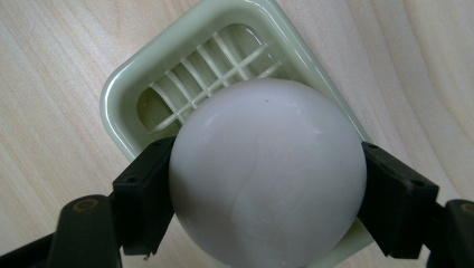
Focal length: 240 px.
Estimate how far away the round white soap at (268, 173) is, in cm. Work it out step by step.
Real size ≈ 6.0 cm
Edge pixels: (170, 173), (365, 173)
Size in pixels = 365 - 170 = 195 px
Depth = focal length * real size / size in pixels = 240 * 6.0 / 195 = 7.4 cm
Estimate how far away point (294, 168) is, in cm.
6.7
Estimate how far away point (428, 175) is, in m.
0.13
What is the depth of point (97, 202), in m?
0.06
